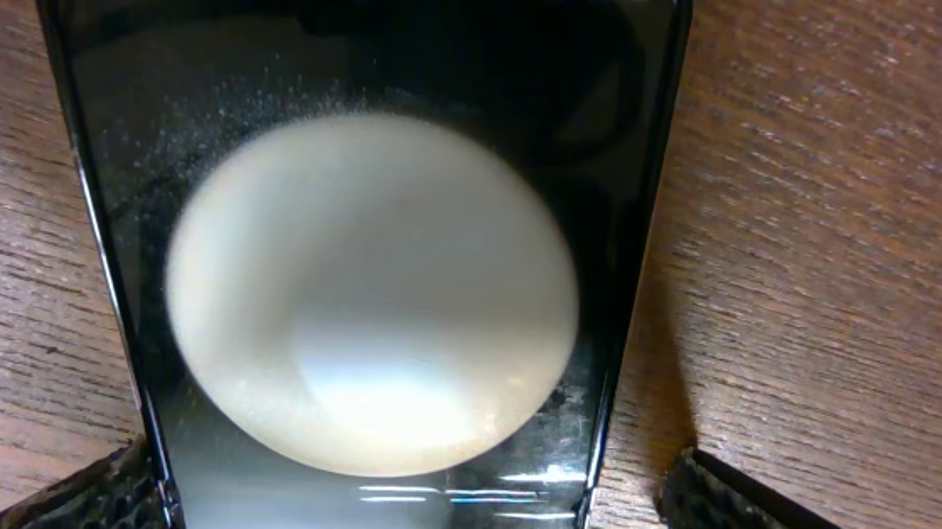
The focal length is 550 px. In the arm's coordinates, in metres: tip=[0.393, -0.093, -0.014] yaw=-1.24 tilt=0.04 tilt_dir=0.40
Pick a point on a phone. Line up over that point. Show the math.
Phone: pixel (528, 61)
Spot straight below the gripper: (425, 475)
Gap right in the picture: about 0.013 m
Gap up in the picture: about 0.068 m
Picture right, in the arm's axes = (cos(yaw), sin(yaw)) = (cos(-1.24), sin(-1.24)) = (0.325, -0.946)
Picture up, in the arm's axes = (-sin(yaw), cos(yaw)) = (0.946, 0.325)
Move = gap right * picture right + gap up * picture up = 0.013 * (0.325, -0.946) + 0.068 * (0.946, 0.325) = (0.069, 0.010) m
Target = tip + move = (0.393, -0.093) + (0.069, 0.010) = (0.462, -0.083) m
Distance to move = sqrt(0.069^2 + 0.010^2) = 0.070 m
Lined up to begin with (within 0.02 m)? 0.070 >= 0.02, so no
